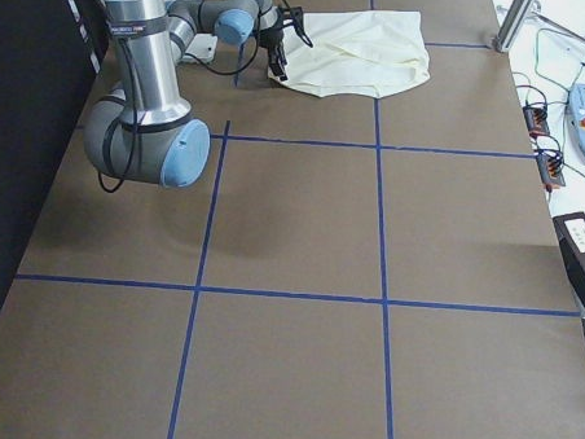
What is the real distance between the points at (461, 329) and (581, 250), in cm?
38.1
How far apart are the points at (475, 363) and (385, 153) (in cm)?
51.7
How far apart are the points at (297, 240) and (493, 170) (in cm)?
52.9
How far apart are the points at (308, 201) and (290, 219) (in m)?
0.065
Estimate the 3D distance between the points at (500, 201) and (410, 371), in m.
0.463
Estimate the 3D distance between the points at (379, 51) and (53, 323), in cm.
107.7
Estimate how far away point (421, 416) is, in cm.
88.7
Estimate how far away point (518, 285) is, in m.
1.029
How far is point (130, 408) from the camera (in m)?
0.893
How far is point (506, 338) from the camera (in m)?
0.964
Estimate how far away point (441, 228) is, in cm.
110.6
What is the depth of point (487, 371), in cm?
93.0
